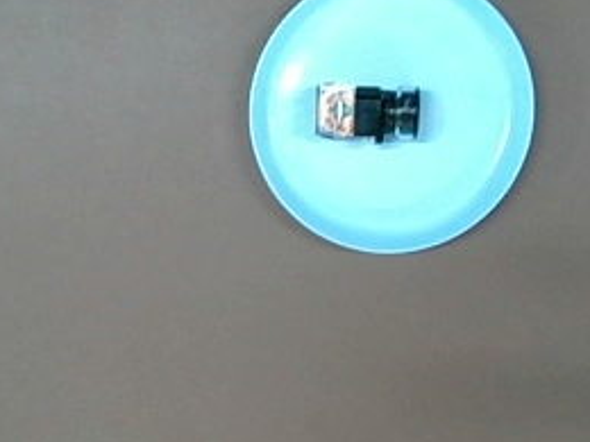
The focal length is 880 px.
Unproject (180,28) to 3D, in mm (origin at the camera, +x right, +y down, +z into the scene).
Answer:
(-79, -131, 611)

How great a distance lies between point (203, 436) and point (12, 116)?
26.9 centimetres

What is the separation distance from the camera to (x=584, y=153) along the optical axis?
59.6cm

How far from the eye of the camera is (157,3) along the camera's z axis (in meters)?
0.611

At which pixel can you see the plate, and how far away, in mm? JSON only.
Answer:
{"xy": [395, 202], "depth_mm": 604}

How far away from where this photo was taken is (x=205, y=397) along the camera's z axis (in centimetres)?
63.5

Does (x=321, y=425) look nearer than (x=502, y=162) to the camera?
No

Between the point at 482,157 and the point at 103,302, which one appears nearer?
the point at 482,157

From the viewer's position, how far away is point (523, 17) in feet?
1.941

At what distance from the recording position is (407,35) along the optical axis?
59.1 centimetres

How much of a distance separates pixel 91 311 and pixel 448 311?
0.256 metres

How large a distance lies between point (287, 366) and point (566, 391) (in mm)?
197

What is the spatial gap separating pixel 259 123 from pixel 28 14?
18.2cm

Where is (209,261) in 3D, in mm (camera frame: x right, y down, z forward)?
(-61, 30, 625)

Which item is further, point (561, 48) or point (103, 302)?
point (103, 302)

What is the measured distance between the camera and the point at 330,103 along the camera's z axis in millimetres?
580

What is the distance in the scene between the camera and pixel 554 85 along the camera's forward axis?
1.949 ft

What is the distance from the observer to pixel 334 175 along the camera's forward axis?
0.606 m
